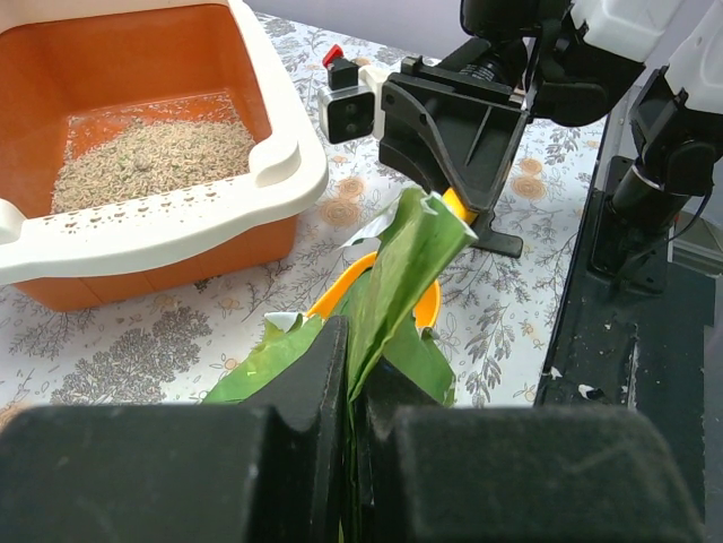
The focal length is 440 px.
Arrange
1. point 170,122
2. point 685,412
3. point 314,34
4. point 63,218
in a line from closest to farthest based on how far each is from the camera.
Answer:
point 63,218, point 685,412, point 170,122, point 314,34

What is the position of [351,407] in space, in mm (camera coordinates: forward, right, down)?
(76, 0, 23)

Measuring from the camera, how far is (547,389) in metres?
0.359

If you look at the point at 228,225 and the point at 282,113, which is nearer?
the point at 228,225

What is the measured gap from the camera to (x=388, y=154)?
0.347 meters

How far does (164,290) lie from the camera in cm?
40.2

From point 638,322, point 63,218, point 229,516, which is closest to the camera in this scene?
point 229,516

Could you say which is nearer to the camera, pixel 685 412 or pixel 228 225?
pixel 228 225

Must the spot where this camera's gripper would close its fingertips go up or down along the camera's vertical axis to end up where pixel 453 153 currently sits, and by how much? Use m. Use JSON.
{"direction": "up", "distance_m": 0.096}

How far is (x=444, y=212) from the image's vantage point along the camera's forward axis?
0.089 meters

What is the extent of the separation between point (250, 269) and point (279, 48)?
44.4 cm

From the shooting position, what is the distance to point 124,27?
0.508 meters

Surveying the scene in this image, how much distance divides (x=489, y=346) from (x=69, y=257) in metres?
0.322

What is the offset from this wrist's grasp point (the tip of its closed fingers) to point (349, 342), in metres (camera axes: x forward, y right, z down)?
(-0.030, 0.001, 0.000)

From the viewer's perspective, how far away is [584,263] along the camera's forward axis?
1.451 ft

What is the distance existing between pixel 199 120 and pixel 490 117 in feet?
1.297

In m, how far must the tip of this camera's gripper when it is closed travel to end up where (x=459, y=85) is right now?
0.227

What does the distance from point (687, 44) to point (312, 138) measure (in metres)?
0.316

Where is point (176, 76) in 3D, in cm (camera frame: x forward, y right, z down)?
(55.9, -22.4, -25.3)

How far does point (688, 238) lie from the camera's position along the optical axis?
1.524 feet

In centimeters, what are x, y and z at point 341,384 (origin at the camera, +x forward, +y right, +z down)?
(9.1, -0.2, 2.2)

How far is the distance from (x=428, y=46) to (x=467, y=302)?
508 millimetres

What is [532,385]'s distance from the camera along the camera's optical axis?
35.8 cm

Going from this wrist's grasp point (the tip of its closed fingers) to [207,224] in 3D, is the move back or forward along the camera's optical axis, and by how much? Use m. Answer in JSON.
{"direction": "forward", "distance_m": 0.154}

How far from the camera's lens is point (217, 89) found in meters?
0.586

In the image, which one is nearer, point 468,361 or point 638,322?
point 468,361
